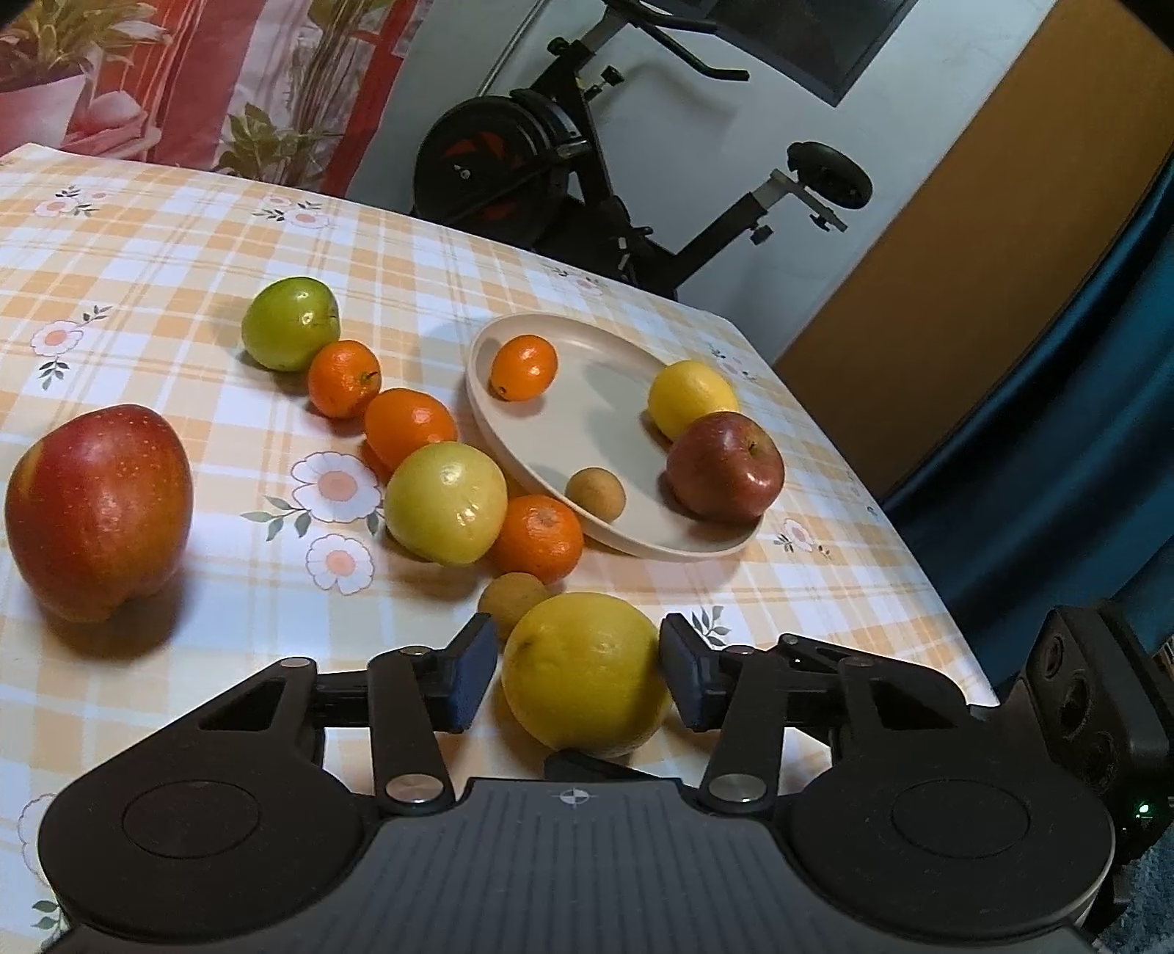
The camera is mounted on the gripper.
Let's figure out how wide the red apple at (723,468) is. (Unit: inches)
2.4 in

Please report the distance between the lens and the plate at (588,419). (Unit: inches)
12.9 in

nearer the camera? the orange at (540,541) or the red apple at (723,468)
the orange

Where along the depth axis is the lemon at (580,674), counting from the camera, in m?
0.141 m

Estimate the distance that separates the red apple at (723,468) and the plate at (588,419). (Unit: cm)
9.1 cm

